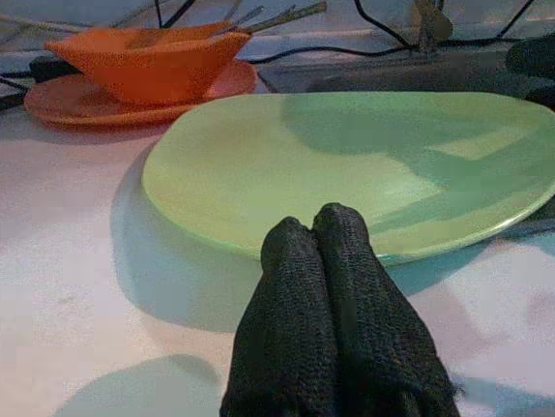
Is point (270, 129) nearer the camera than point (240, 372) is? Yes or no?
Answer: No
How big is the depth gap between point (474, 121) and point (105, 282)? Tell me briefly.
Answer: Just about 0.079 m.
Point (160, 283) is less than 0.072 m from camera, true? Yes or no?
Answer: No
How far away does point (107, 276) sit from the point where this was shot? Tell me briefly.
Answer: Roughly 0.174 m from the viewpoint.
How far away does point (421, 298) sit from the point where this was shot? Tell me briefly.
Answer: Approximately 0.159 m.
